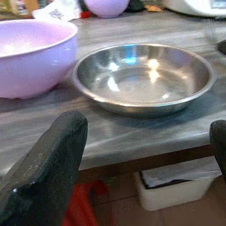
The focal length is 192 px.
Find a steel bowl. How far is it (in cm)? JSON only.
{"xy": [143, 77], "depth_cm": 25.3}
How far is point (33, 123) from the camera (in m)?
0.19
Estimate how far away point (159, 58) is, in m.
0.27
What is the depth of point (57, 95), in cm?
22.9
